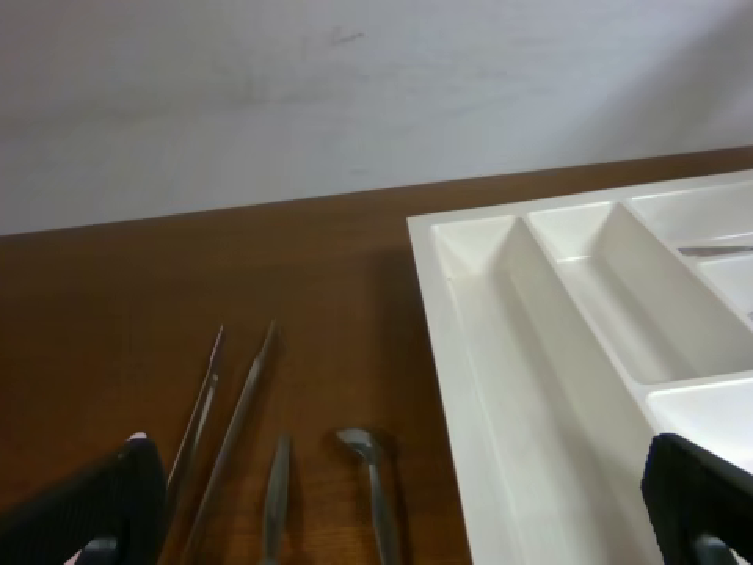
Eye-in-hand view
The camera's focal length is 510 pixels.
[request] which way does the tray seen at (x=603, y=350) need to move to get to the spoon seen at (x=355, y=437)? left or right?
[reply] left
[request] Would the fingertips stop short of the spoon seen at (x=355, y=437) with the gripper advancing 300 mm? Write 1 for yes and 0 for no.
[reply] 0
